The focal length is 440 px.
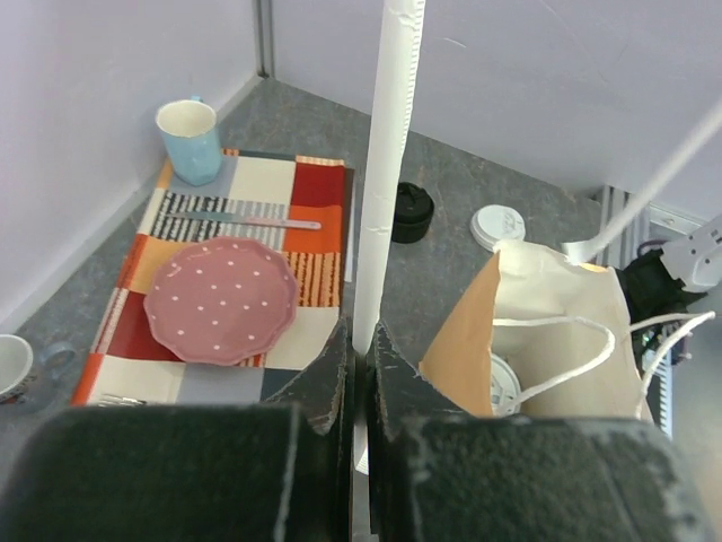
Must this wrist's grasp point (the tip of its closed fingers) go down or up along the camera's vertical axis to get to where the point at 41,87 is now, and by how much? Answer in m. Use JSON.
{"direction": "up", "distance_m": 0.229}

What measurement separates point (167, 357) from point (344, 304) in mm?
241

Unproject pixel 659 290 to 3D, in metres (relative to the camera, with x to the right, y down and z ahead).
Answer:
(0.367, 0.023, 0.551)

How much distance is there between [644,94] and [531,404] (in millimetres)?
557

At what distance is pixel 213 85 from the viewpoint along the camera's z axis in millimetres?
800

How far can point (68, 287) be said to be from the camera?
59.0cm

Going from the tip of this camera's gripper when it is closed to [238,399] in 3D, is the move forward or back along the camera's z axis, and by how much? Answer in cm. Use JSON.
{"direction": "forward", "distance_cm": 39.0}

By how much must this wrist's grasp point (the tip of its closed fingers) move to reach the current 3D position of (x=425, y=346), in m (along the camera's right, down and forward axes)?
(0.083, 0.084, 0.467)

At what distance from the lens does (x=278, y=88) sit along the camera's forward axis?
883 mm

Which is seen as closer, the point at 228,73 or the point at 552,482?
the point at 552,482

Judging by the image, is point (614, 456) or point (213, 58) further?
point (213, 58)

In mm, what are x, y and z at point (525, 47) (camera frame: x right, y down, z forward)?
(258, -367, 718)

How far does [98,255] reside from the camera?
0.622 m

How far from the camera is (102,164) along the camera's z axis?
2.048ft

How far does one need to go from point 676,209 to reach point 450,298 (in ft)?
1.695

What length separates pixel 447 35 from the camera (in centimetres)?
74.8

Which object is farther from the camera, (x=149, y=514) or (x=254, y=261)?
(x=254, y=261)

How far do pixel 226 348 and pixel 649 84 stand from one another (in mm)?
751

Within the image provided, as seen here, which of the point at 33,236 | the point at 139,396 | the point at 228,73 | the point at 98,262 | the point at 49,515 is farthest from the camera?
the point at 228,73

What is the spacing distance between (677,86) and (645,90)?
0.042m

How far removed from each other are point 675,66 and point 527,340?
0.507 m

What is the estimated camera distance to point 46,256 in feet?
1.940

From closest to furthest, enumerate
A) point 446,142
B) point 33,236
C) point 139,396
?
point 139,396 < point 33,236 < point 446,142

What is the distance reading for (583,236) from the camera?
77.5cm

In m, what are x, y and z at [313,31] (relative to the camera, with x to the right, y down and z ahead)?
(-0.103, -0.457, 0.832)

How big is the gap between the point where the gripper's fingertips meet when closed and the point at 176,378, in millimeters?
470

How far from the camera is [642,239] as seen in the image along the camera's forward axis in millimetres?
786
